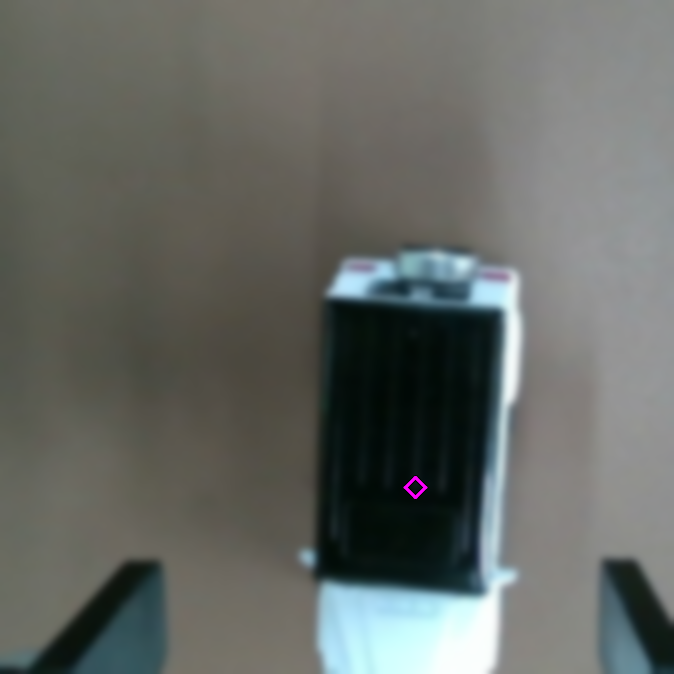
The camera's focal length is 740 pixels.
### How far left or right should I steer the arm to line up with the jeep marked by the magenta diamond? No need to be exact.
Right: 7 millimeters.

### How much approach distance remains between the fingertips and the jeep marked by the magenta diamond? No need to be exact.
11 millimeters.

